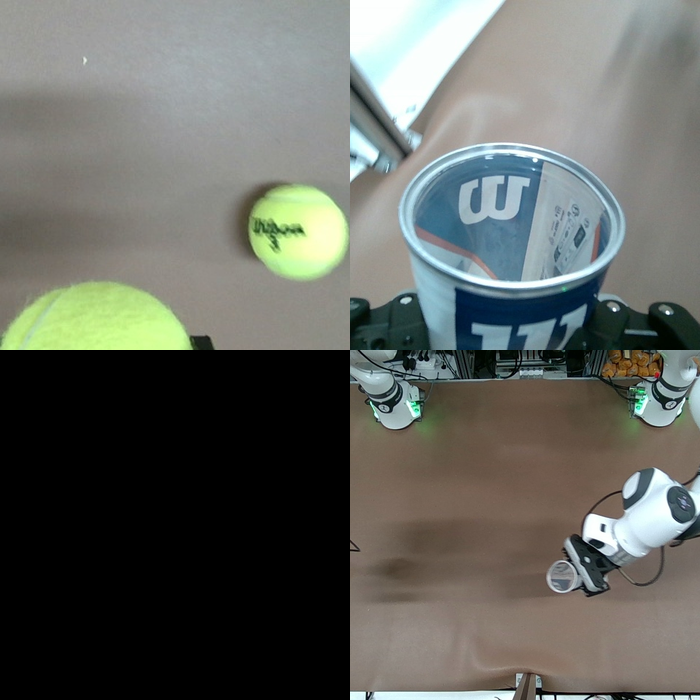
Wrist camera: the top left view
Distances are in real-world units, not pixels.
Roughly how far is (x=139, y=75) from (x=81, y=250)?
142mm

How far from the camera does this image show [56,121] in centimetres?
32.4

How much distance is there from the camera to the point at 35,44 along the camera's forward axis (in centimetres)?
31.2

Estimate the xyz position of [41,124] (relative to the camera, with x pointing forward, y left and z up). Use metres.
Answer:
(0.323, 0.100, 0.038)

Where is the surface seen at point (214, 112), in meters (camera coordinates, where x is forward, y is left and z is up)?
(0.337, -0.029, 0.047)

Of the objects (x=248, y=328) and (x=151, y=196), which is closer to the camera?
(x=151, y=196)

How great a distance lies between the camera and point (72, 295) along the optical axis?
12.5cm

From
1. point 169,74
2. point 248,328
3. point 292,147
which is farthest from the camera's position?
point 248,328

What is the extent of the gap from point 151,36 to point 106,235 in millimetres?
153

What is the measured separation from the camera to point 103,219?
13.45 inches

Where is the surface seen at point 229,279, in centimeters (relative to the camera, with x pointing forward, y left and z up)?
(36.3, -4.4, -8.6)

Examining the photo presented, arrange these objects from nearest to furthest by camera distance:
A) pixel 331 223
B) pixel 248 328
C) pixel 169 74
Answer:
pixel 331 223 → pixel 169 74 → pixel 248 328

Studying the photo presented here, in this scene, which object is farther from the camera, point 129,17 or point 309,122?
point 309,122

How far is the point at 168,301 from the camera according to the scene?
1.183 ft

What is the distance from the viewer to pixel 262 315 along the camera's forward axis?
373 mm

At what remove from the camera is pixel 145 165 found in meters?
0.338

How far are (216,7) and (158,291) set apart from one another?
8.70 inches

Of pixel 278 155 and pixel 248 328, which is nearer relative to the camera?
pixel 278 155

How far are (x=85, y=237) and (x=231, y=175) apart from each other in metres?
0.124

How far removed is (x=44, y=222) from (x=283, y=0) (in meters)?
0.241

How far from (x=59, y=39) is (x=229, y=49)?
0.123 meters

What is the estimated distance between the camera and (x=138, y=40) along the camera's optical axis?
32.1cm

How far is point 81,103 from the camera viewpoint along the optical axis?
32.4cm
